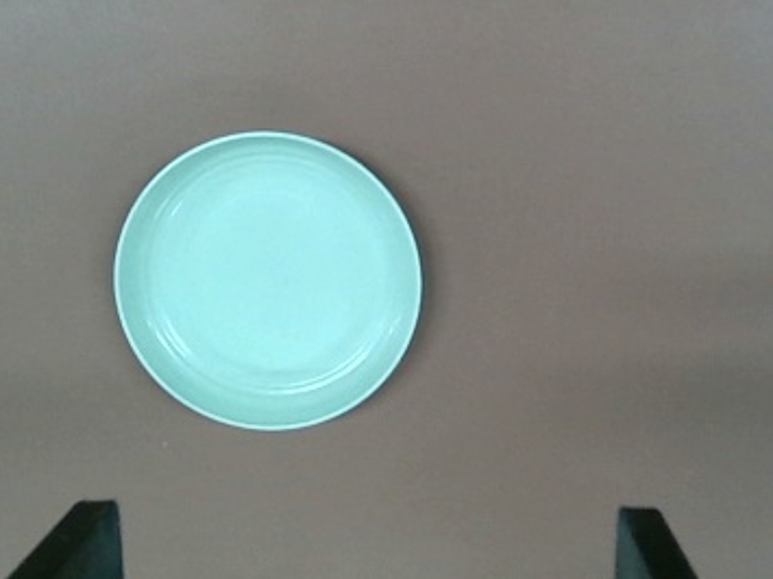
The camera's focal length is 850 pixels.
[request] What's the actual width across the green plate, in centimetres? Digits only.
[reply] 20.1
